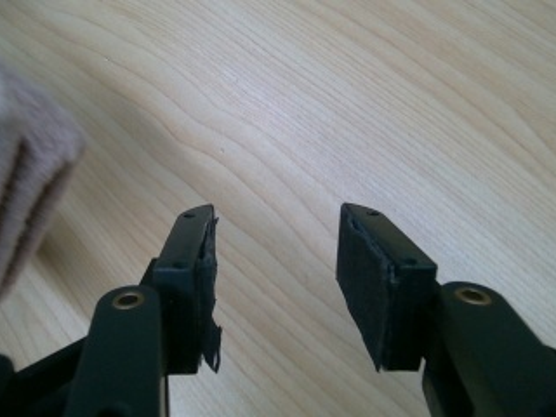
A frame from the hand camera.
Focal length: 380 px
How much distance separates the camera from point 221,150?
19.1 centimeters from the camera.
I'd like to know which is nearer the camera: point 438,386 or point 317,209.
Point 438,386.
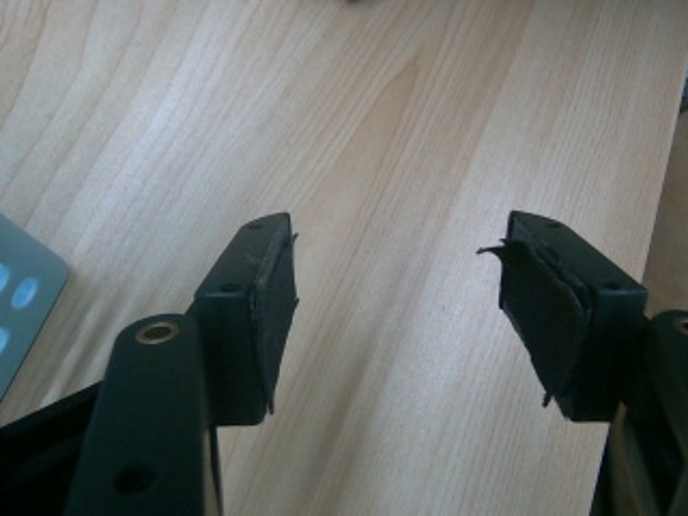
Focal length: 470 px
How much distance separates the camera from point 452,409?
16.0 centimeters from the camera.
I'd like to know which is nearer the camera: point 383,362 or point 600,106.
Point 383,362.
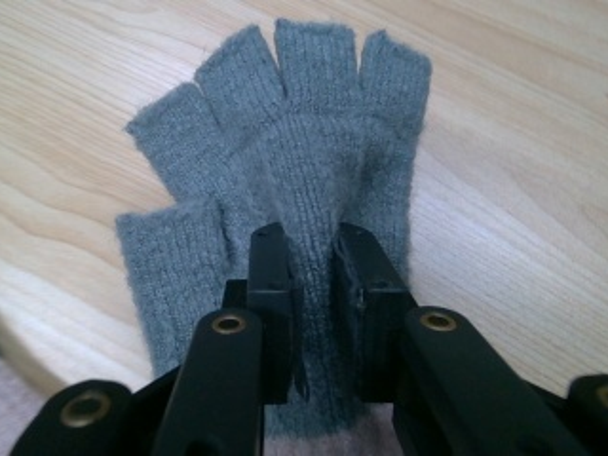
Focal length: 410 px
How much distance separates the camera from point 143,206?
18.1 centimeters from the camera.
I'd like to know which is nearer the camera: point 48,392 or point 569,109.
Point 48,392.
